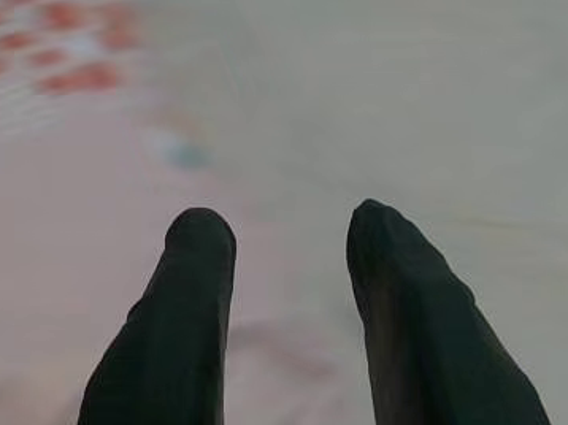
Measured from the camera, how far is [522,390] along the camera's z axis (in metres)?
0.070

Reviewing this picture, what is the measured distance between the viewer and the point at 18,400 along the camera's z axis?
278mm

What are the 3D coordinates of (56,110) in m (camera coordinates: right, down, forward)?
(-0.144, -0.064, 0.393)

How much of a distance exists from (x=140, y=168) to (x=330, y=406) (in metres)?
0.170

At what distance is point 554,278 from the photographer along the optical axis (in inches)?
20.00

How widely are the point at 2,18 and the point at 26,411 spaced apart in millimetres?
321

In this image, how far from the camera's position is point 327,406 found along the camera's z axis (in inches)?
13.43

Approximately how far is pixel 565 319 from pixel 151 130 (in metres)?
0.321

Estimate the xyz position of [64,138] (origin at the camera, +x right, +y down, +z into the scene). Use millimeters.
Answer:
(-133, -44, 378)

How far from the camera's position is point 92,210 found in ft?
1.133

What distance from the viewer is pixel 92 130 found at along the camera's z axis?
38.9 centimetres

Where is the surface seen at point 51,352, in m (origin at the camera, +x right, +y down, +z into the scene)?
(-0.106, 0.064, 0.289)

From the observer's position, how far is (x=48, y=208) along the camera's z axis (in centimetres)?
34.0

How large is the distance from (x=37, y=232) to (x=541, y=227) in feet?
1.301

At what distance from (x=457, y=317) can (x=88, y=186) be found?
0.310 metres

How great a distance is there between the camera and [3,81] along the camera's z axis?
404 mm

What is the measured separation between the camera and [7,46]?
437 mm
